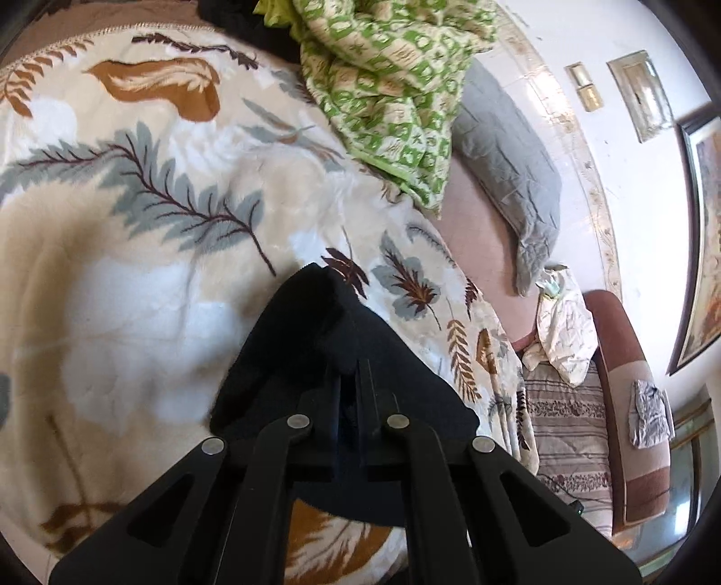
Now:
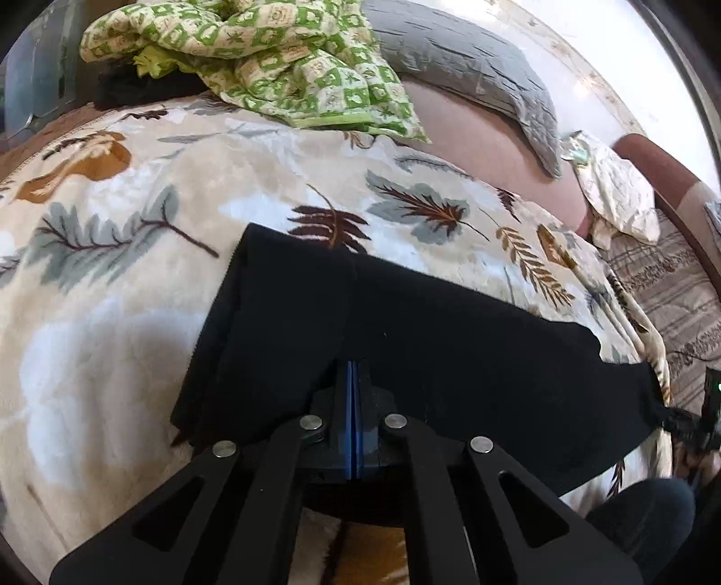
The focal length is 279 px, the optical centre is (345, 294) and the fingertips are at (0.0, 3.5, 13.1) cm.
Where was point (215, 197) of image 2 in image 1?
[290, 225]
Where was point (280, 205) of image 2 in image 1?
[320, 241]
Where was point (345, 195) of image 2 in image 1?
[362, 250]
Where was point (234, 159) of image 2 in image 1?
[313, 195]
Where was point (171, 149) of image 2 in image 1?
[251, 120]
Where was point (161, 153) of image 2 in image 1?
[243, 120]
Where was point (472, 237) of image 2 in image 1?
[430, 323]
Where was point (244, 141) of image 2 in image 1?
[325, 176]
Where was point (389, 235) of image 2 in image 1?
[378, 300]
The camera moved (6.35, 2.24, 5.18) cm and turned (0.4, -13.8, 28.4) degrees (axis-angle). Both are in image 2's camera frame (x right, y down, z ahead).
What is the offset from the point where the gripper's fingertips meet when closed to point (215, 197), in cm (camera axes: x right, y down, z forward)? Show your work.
Same point in image 1: (290, 225)
Lens distortion: too large to triangulate
Depth by eye ≈ 14.4 cm
Right of the camera ≈ -7.7 cm
Down from the camera ≈ -5.7 cm
From the fingertips = (right, down, depth) − fingertips = (-7.7, -5.7, 14.4) − (0.0, 3.5, 13.1) = (-7.7, -9.2, 1.3) cm
If I closed now, would that point be between the fingertips? no
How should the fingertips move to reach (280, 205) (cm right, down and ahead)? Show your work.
Same point in image 1: (320, 241)
Lens distortion: small
Without the rotation = (320, 241) rotated by (-0.4, 13.8, -28.4) degrees = (363, 245)
Disparity in x = 363 − 280 = 83 px
Pixels from centre = 363 − 345 = 18 px
Depth = (focal length × move right − pixels from centre × move ahead) / disparity = (279 × 6.35 − 18 × 5.18) / 83 = (1771.65 − 93.24) / 83 = 1678.41 / 83 = 20.2 cm
Right of the camera ≈ -5.0 cm
Down from the camera ≈ -6.8 cm
From the fingertips = (right, down, depth) − fingertips = (-5.0, -6.8, 20.2) − (0.0, 3.5, 13.1) = (-5.0, -10.3, 7.1) cm
If I closed now, would that point be between the fingertips? no
